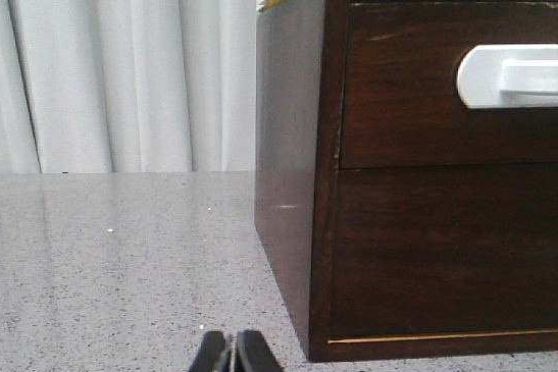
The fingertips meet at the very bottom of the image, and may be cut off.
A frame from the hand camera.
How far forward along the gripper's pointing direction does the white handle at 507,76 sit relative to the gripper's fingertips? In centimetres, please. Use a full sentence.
The remaining forward travel before the fingers are even with the white handle at 507,76 is 15.3cm.

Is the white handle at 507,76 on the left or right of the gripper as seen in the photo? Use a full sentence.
Horizontally, the white handle at 507,76 is offset from the gripper to the right.

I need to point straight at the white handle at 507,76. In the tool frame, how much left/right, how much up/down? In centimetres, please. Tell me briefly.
Move the gripper 13.4cm to the right and 5.3cm up.

